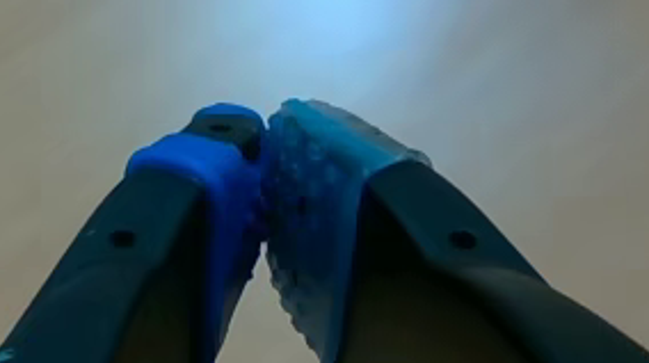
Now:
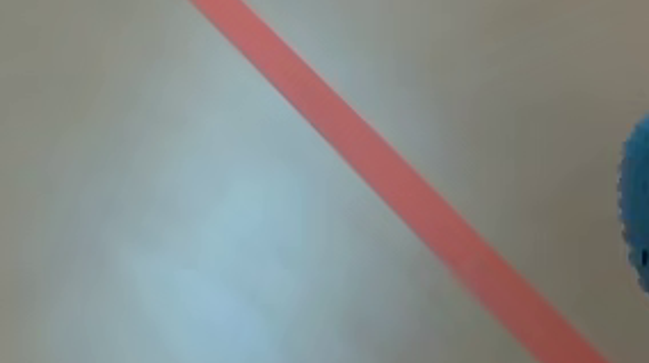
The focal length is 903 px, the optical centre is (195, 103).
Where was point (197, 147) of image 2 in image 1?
out of view
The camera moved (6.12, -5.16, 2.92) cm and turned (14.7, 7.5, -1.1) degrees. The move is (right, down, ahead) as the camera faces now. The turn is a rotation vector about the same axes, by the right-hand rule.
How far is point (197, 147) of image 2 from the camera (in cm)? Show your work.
In image 1: out of view, so can't triangulate
Estimated depth ≈ 35.3 cm
